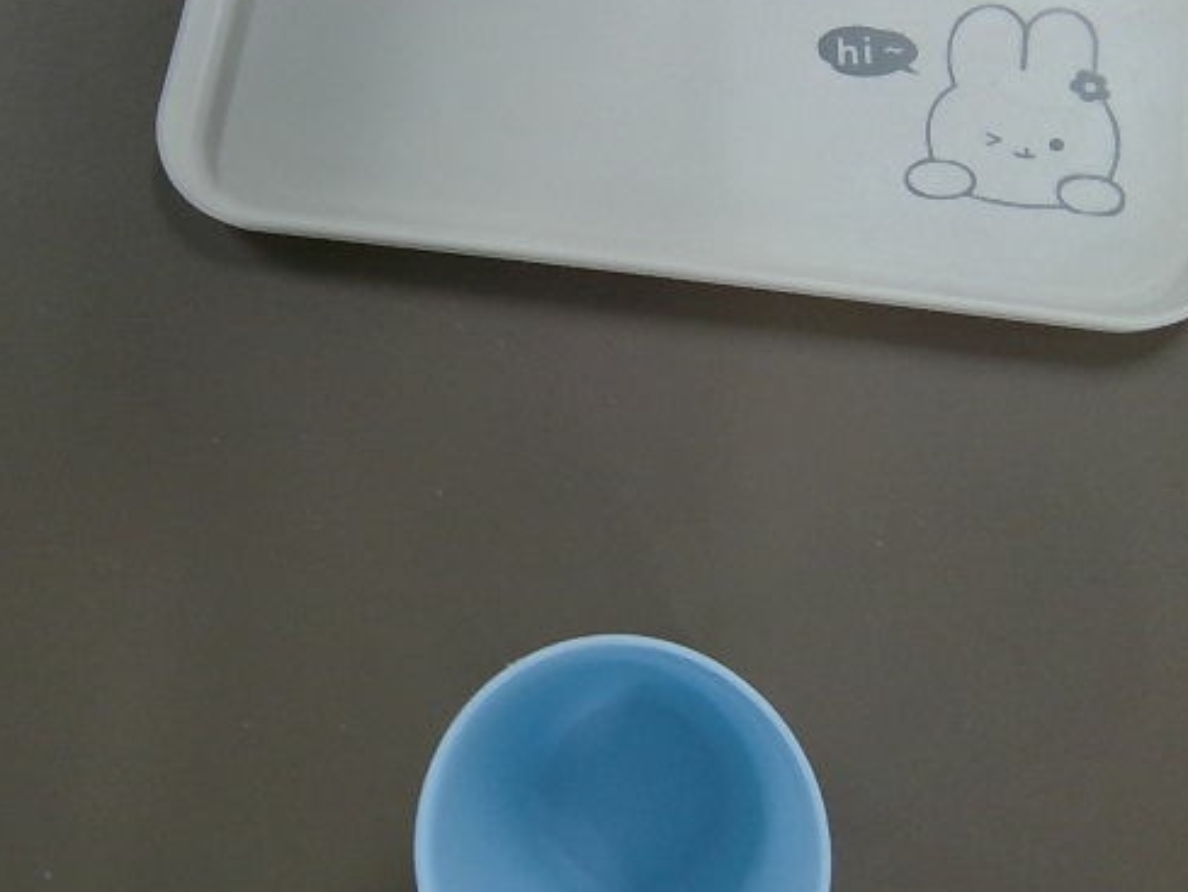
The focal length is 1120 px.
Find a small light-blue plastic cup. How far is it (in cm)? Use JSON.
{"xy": [618, 795], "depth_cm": 28.1}
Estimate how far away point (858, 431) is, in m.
0.30
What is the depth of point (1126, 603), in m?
0.29
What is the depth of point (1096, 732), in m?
0.28
